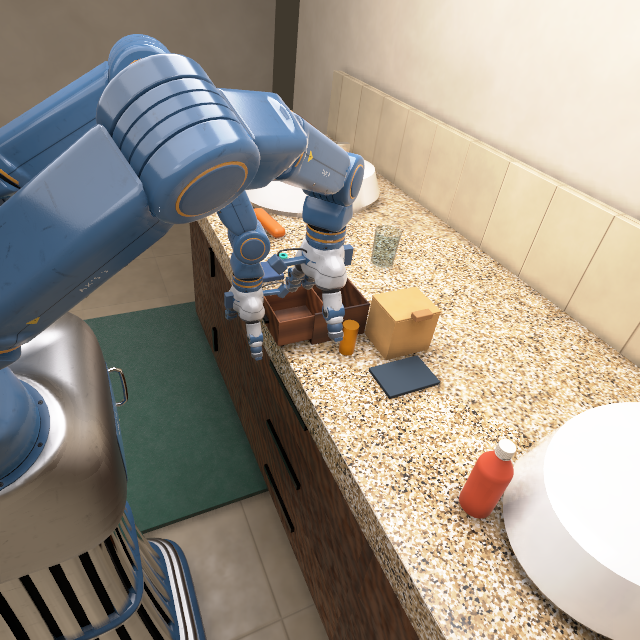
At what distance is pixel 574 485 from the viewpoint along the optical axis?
70.2cm

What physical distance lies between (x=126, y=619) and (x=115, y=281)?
2.152 metres

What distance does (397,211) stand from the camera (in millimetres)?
1708

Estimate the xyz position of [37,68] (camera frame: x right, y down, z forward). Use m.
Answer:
(-1.942, -1.729, 3.217)

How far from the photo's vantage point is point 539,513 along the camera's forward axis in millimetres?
697

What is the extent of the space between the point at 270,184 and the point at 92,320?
1413mm

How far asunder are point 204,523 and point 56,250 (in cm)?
155.0

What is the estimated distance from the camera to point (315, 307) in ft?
3.652

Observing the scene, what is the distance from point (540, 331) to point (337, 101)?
1.525 meters

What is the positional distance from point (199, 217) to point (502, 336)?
97.1 centimetres

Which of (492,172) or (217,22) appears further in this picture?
(217,22)

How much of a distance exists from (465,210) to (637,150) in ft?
1.787

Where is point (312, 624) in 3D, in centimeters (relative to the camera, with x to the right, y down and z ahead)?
(-2.3, 94.7, 145.5)

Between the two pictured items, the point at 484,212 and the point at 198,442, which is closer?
the point at 484,212

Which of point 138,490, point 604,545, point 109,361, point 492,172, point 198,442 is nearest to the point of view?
point 604,545

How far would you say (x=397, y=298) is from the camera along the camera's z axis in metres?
1.056

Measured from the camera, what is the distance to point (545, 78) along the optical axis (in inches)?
49.66

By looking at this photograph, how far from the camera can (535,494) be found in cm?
71.9

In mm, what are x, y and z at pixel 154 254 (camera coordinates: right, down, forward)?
(-1072, -424, 3032)

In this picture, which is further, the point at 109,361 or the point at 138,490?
the point at 109,361

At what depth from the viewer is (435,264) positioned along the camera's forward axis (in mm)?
1430

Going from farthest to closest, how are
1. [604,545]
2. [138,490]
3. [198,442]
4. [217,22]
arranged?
[217,22]
[198,442]
[138,490]
[604,545]

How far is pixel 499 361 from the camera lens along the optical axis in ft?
3.606
